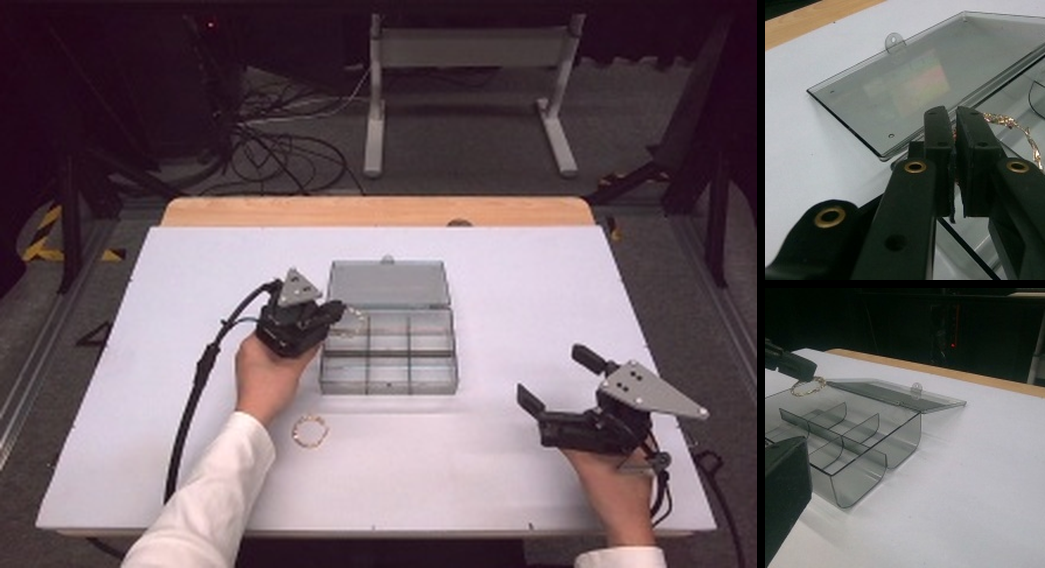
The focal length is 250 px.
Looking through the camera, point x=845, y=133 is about 19.5 centimetres away.
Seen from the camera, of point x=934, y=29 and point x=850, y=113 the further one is point x=934, y=29.
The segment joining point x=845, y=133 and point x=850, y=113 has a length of 1.8 centimetres.
